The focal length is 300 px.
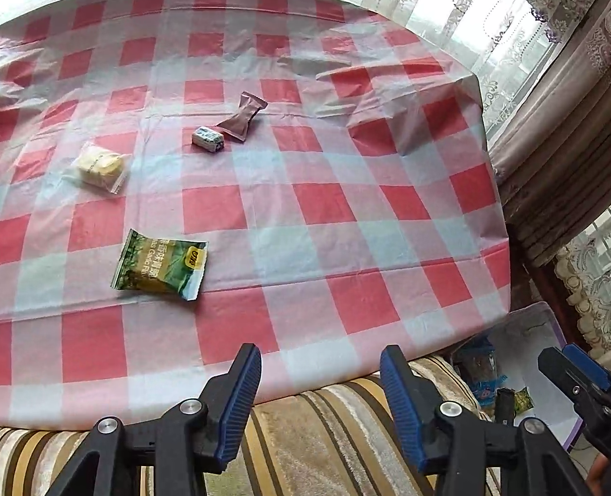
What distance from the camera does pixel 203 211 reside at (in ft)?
0.84

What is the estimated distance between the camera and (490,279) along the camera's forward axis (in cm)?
31.9

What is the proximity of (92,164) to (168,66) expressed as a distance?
22.9cm

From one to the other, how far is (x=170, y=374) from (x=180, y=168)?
7.90 inches

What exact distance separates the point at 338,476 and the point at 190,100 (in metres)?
0.43

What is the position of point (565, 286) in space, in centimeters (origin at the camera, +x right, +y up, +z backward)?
(156.2, -19.1, -126.3)

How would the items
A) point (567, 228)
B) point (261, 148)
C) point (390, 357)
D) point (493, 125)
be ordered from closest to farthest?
point (390, 357) → point (261, 148) → point (493, 125) → point (567, 228)

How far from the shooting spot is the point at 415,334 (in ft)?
0.80

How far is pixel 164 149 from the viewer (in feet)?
0.95

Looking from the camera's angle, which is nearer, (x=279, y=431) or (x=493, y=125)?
(x=279, y=431)

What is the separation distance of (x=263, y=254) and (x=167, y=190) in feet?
0.38

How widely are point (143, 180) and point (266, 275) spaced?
0.518 ft

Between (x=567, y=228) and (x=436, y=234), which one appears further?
(x=567, y=228)

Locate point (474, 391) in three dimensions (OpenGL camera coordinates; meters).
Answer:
(0.238, -0.199, -0.332)

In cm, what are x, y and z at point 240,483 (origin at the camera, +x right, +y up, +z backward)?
(-3.3, -11.0, -10.5)

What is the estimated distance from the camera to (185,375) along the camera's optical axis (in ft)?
0.57

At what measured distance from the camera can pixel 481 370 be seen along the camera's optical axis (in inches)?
13.99

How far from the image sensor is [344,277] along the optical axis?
258mm

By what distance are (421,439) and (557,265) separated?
1.95 meters

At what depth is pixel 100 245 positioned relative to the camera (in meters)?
0.21

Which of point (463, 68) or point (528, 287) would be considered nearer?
point (463, 68)

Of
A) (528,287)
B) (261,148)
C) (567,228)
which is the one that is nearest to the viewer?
(261,148)

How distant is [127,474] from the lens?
0.162ft
